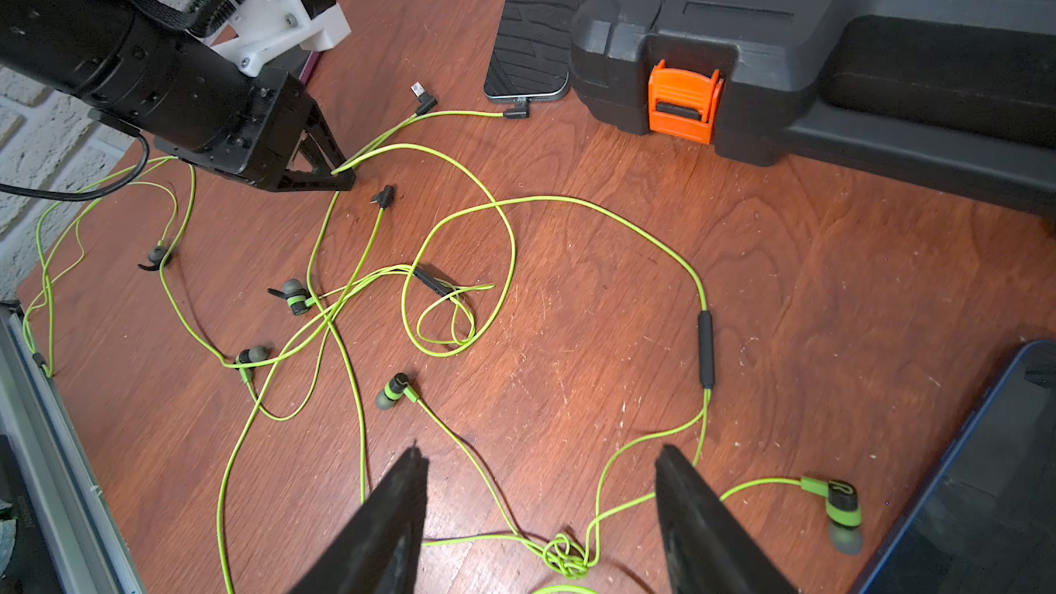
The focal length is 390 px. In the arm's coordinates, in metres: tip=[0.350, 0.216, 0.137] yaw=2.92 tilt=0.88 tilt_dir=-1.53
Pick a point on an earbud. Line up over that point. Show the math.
Earbud: at (844, 509)
Spot straight below the gripper: (614, 441)
Error right in the image ≈ 0.094 m
Error up in the image ≈ -0.020 m
Image right, in the arm's axes = (cos(yaw), sin(yaw)) = (cos(2.92), sin(2.92)) = (-0.976, 0.220)
Image up, in the arm's axes = (-sin(yaw), cos(yaw)) = (-0.220, -0.976)
Move = error right × image right + error up × image up = 0.094 × (-0.976, 0.220) + (-0.020) × (-0.220, -0.976) = (-0.087, 0.040) m
Goal = tip + move = (0.350, 0.216) + (-0.087, 0.040) = (0.263, 0.256) m
Length of the move = √((-0.087)² + 0.040²) = 0.096 m
Lined up to begin with (within 0.02 m)? 0.096 ≥ 0.02, so no
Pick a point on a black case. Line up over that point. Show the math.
Black case: at (910, 36)
Spot straight below the gripper: (614, 441)
Error right in the image ≈ 0.139 m
Error up in the image ≈ 0.148 m
Image right, in the arm's axes = (cos(yaw), sin(yaw)) = (cos(2.92), sin(2.92)) = (-0.976, 0.220)
Image up, in the arm's axes = (-sin(yaw), cos(yaw)) = (-0.220, -0.976)
Move = error right × image right + error up × image up = 0.139 × (-0.976, 0.220) + 0.148 × (-0.220, -0.976) = (-0.168, -0.114) m
Goal = tip + move = (0.350, 0.216) + (-0.168, -0.114) = (0.182, 0.102) m
Length of the move = √((-0.168)² + (-0.114)²) = 0.203 m
Lined up to begin with (within 0.02 m)? 0.203 ≥ 0.02, so no
